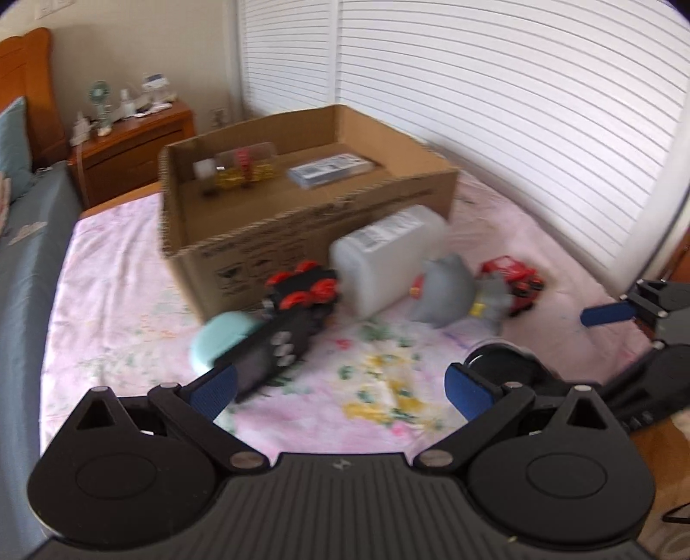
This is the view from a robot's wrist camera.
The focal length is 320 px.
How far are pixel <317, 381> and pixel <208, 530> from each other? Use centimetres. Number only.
18
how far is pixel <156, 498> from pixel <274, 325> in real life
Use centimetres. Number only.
14
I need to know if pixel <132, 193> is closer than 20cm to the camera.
No.
